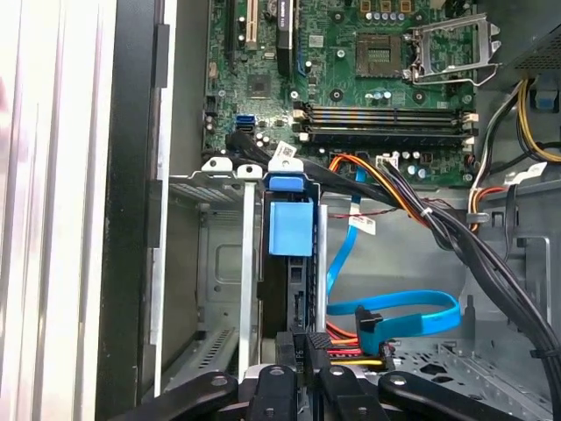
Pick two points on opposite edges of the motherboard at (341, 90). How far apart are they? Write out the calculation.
Actual size ≈ 24.3 cm
Endpoints: (206, 86), (474, 94)
Size in pixels = √((474 - 206)² + (94 - 86)²) = 268 px
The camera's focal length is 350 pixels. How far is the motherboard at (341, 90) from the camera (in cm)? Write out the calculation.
Depth = focal length × actual size / size in pixels = 350 × 24.3 / 268 = 31.7 cm
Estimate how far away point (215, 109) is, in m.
0.310
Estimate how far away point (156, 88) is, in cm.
16.4
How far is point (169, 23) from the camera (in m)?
0.168
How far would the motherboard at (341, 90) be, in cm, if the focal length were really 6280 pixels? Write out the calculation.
Depth = focal length × actual size / size in pixels = 6280 × 24.3 / 268 = 569.4 cm
